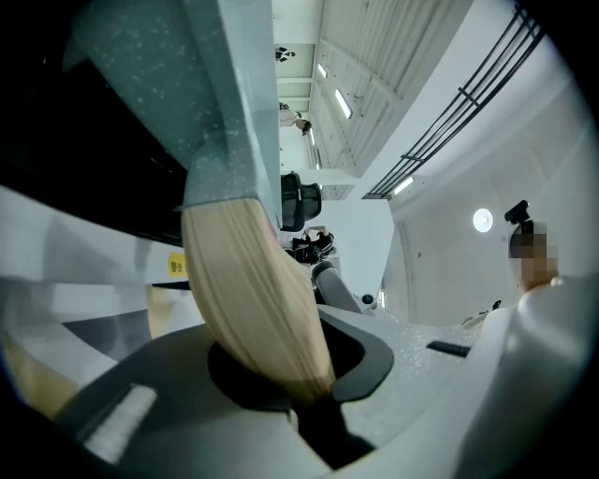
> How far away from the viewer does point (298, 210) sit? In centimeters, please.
roughly 105.6cm
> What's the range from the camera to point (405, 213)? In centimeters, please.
roughly 440.5cm
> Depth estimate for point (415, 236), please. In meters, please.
roughly 4.372m
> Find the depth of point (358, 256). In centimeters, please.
roughly 338.1cm
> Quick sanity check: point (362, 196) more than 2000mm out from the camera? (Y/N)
Y
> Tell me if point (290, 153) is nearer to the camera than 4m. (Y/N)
N
